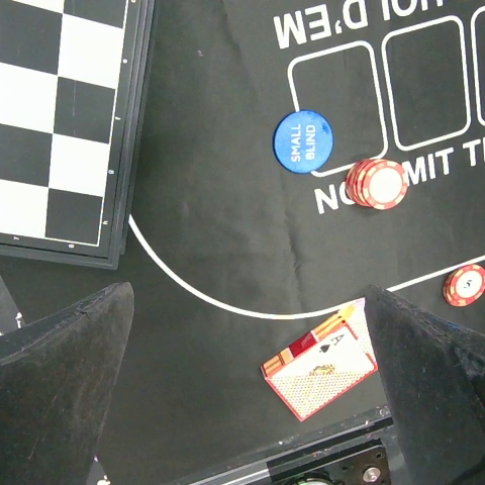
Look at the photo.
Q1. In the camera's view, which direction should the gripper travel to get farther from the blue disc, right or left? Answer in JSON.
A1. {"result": "left"}

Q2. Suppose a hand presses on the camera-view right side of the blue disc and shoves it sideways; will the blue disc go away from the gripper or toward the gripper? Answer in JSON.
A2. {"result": "toward the gripper"}

